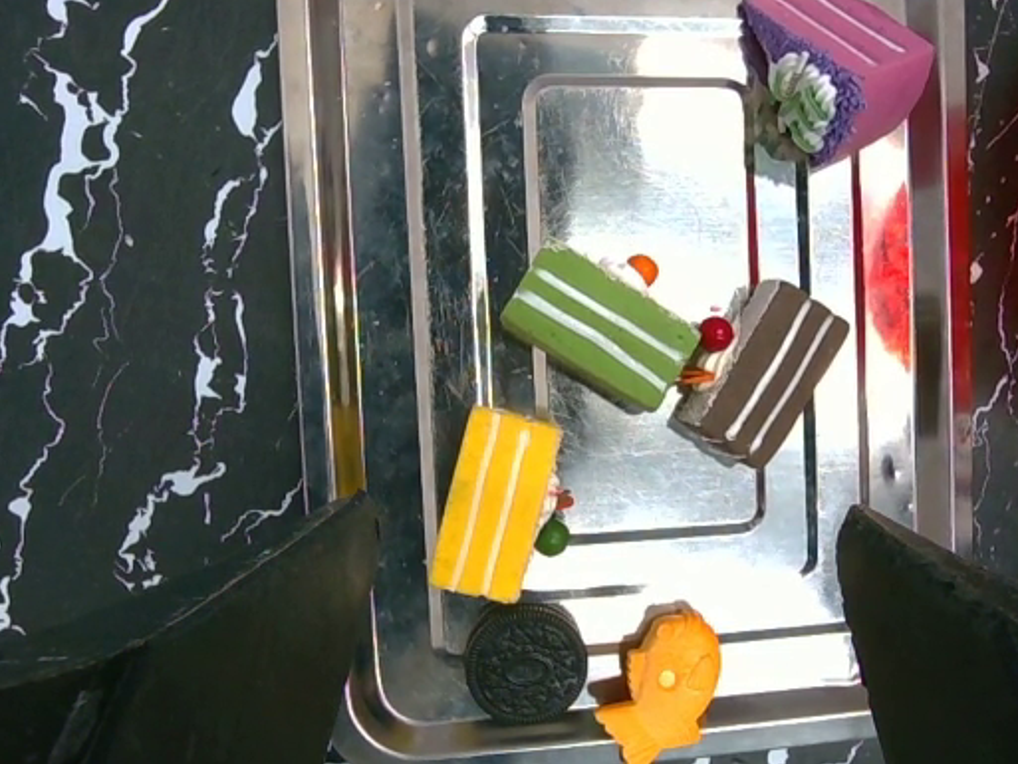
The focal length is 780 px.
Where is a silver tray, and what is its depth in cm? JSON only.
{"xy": [493, 96], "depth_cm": 28.9}
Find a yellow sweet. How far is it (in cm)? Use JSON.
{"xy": [505, 465], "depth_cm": 26.2}
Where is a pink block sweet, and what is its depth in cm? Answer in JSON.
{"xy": [876, 62], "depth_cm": 25.3}
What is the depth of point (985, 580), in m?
0.102
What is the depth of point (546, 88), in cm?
29.2
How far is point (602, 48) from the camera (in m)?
0.293
